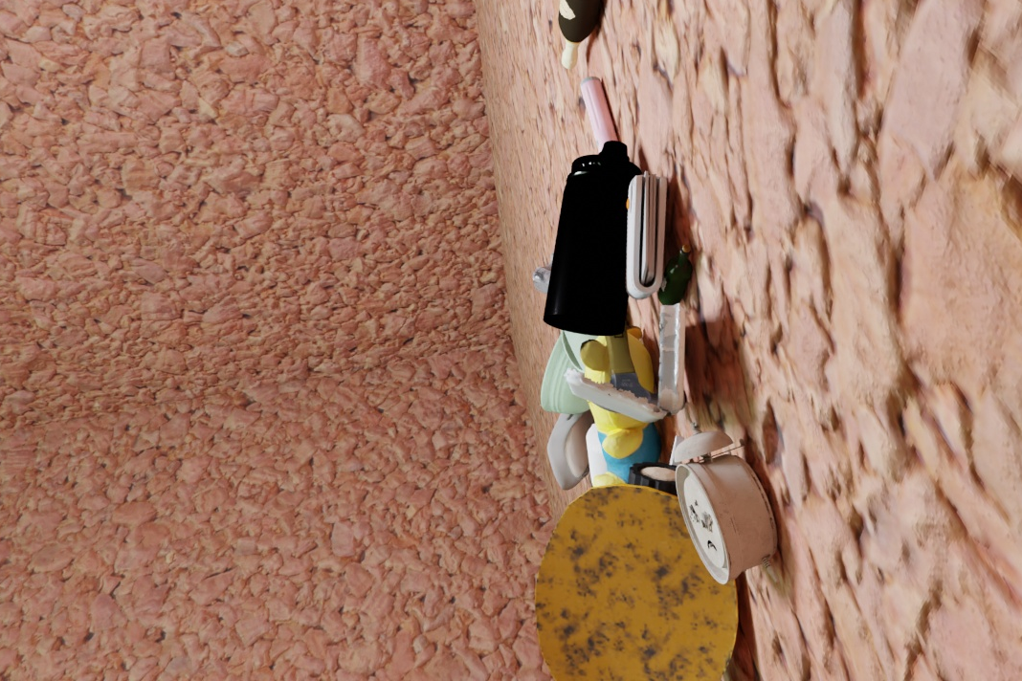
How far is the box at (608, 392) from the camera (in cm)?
81.8
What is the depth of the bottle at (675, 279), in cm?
82.9
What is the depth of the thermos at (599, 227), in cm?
93.8
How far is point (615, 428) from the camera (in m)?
1.020
